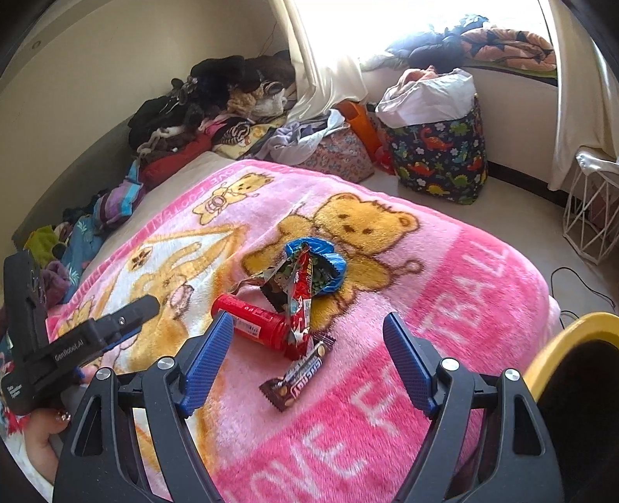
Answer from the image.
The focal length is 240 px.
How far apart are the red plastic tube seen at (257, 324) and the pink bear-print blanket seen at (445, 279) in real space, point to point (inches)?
approx. 7.7 in
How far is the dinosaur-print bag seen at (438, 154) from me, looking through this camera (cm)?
approx. 85.4 cm
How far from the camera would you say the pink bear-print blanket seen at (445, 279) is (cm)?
approx. 21.6 cm
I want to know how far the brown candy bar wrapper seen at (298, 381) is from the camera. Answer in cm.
approx. 17.6 cm
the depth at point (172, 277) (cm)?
approx. 36.7 cm
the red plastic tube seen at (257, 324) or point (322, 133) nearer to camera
the red plastic tube seen at (257, 324)
